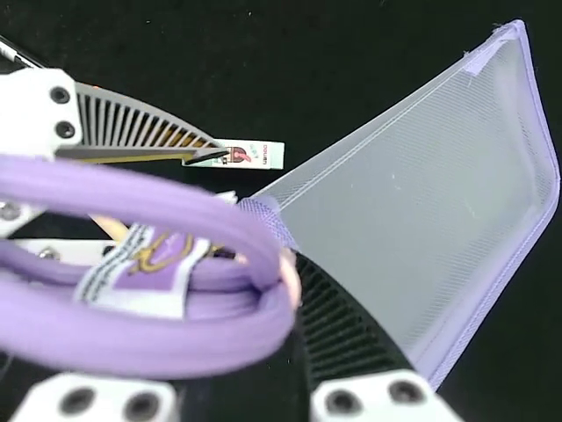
[request] What's the z-distance of the spot at (347,343) from the camera?
A) 1.8 cm B) 7.0 cm C) 0.9 cm D) 3.5 cm
[reply] B
[request] Let me know the depth of the spot at (511,285).
A) 25.3 cm B) 49.3 cm C) 6.7 cm D) 13.0 cm
[reply] A
[request] Which one is more in the foreground, the spot at (347,402) or the spot at (509,148)?
A) the spot at (509,148) B) the spot at (347,402)
[reply] B
